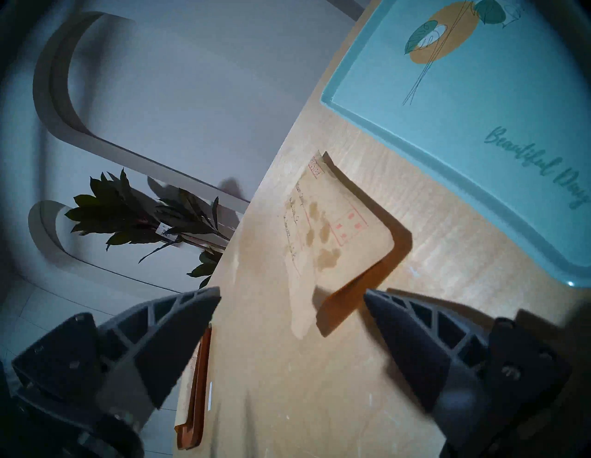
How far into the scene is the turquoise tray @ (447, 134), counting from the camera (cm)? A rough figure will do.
roughly 12 cm
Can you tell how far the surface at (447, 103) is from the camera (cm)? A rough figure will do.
roughly 12 cm
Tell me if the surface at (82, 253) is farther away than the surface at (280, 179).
yes
